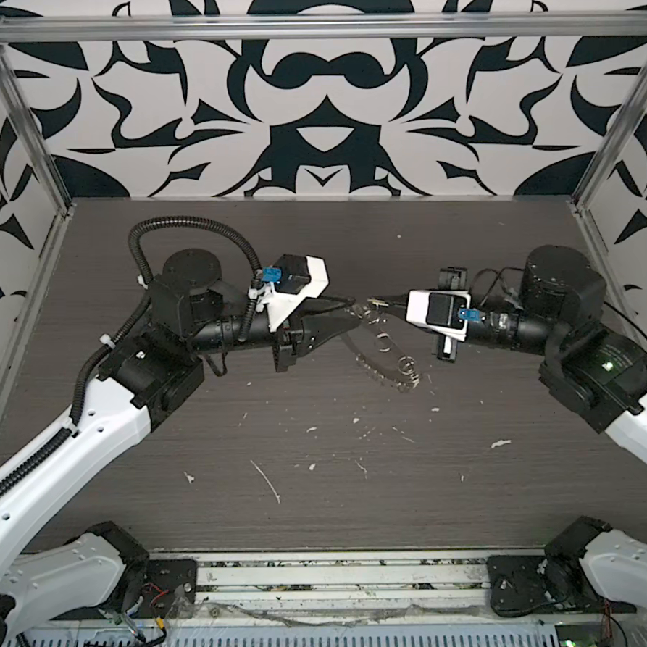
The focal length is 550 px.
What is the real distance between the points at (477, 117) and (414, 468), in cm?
69.6
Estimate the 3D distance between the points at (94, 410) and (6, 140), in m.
0.777
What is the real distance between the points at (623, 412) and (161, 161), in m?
0.977
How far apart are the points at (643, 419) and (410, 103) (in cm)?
77.1
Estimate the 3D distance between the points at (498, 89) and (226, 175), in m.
0.590
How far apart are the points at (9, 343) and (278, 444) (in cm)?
57.4
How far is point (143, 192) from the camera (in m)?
1.265
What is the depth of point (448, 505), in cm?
82.2
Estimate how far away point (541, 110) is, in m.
1.104
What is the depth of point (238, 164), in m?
1.201
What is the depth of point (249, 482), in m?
0.853
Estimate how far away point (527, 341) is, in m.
0.559
